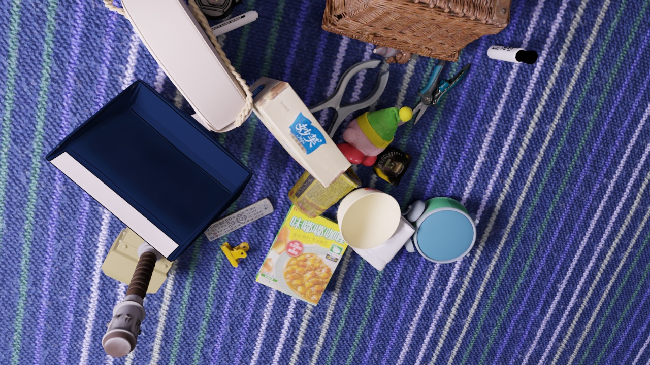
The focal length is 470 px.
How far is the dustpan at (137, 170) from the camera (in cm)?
72.6
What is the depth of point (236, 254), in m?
0.872
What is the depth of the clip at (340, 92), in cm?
83.1
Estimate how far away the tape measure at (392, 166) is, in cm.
88.0
